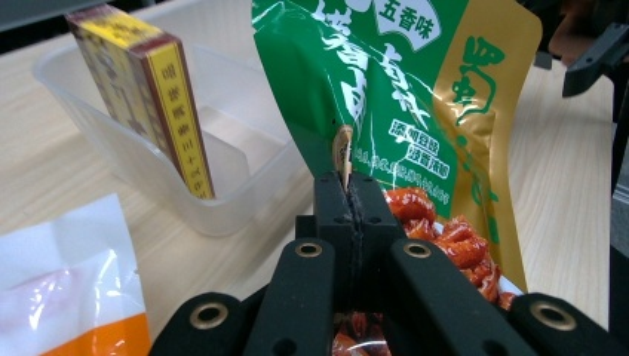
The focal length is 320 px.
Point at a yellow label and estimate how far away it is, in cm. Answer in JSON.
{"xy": [165, 58], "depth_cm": 14.8}
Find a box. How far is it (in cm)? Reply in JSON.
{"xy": [260, 174], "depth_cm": 19.4}
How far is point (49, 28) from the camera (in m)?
1.391
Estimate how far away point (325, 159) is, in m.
0.134
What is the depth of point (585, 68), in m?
0.173
